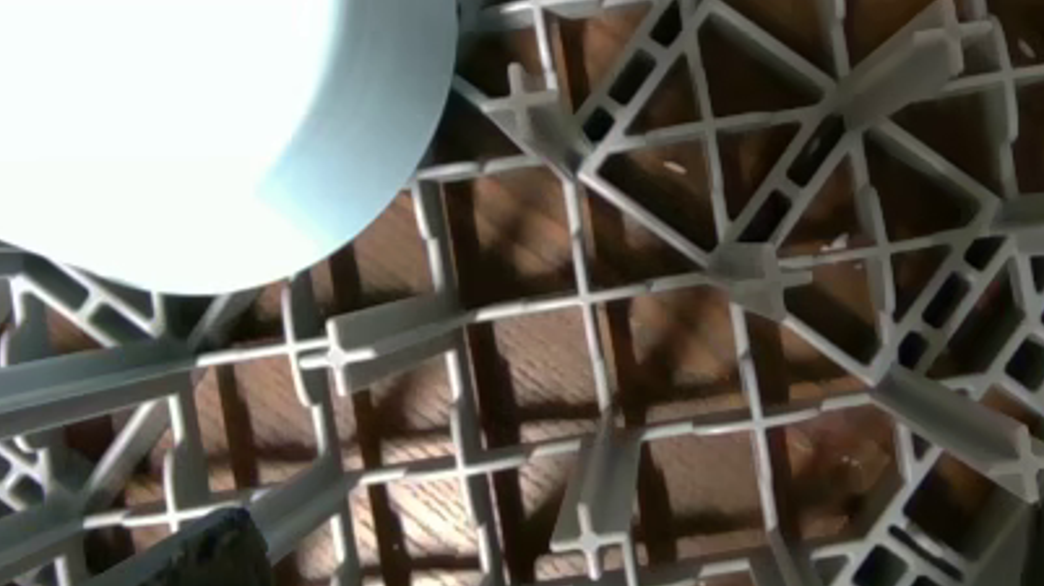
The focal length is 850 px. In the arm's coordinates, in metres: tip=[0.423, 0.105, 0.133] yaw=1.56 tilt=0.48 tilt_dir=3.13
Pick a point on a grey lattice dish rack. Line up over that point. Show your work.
Grey lattice dish rack: pixel (834, 173)
Going straight down, the gripper lands at: (626, 387)
Error right in the picture ≈ 0.054 m
Error up in the picture ≈ 0.058 m
Picture right, in the arm's axes = (cos(yaw), sin(yaw)) = (cos(1.56), sin(1.56)) = (0.011, 1.000)
Picture up, in the arm's axes = (-sin(yaw), cos(yaw)) = (-1.000, 0.011)
Move = error right × picture right + error up × picture up = 0.054 × (0.011, 1.000) + 0.058 × (-1.000, 0.011) = (-0.057, 0.055) m
Goal = tip + move = (0.423, 0.105) + (-0.057, 0.055) = (0.366, 0.160) m
Length of the move = √((-0.057)² + 0.055²) = 0.079 m
Lined up already (within 0.02 m)? 0.079 ≥ 0.02, so no
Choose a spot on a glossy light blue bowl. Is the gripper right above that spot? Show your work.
Glossy light blue bowl: pixel (108, 19)
Going straight down, the gripper lands at: (626, 387)
Error right in the picture ≈ -0.089 m
Error up in the picture ≈ 0.073 m
Picture right, in the arm's axes = (cos(yaw), sin(yaw)) = (cos(1.56), sin(1.56)) = (0.011, 1.000)
Picture up, in the arm's axes = (-sin(yaw), cos(yaw)) = (-1.000, 0.011)
Move = error right × picture right + error up × picture up = -0.089 × (0.011, 1.000) + 0.073 × (-1.000, 0.011) = (-0.074, -0.088) m
Goal = tip + move = (0.423, 0.105) + (-0.074, -0.088) = (0.349, 0.017) m
Length of the move = √((-0.074)² + (-0.088)²) = 0.115 m
Lined up (within 0.02 m)? 0.115 ≥ 0.02, so no
